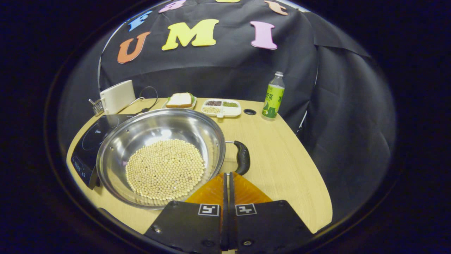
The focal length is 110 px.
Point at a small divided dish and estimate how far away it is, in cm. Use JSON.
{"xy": [221, 111], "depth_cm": 43.7}
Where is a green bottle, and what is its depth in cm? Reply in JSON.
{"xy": [276, 85], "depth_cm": 33.8}
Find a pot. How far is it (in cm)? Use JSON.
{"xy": [166, 124], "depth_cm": 28.2}
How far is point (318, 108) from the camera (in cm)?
56.7
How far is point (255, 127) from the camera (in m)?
0.375
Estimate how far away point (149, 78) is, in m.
0.583
